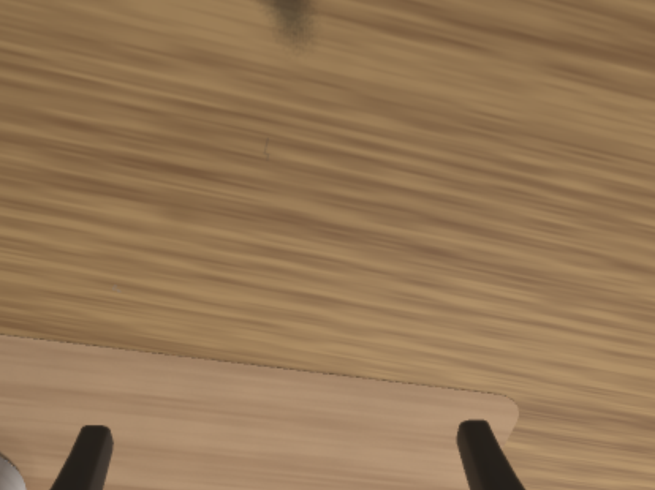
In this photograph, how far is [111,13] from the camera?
0.117m

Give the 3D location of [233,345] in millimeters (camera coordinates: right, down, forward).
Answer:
(-27, 28, 165)

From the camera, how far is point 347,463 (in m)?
0.194

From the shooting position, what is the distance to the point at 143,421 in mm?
177

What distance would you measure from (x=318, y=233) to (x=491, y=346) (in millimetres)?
63

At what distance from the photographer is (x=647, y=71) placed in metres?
0.135

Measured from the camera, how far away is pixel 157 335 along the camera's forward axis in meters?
0.161

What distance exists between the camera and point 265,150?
136 millimetres

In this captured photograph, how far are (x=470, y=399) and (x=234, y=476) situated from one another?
8.0 centimetres

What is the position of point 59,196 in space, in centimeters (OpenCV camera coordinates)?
(-6.5, -1.2, 13.7)

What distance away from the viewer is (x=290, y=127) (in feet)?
0.438

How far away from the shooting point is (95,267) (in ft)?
0.486

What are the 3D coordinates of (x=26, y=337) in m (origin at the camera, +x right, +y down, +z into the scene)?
(-0.083, 0.026, 0.157)

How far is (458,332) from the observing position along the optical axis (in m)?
0.169
